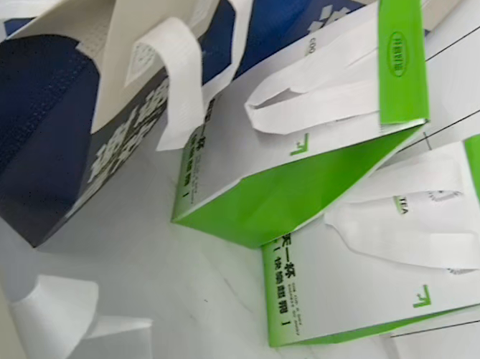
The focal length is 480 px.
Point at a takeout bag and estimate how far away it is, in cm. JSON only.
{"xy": [311, 120], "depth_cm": 34.4}
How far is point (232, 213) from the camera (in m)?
0.44
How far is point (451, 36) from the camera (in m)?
0.55
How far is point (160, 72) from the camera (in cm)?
28.0
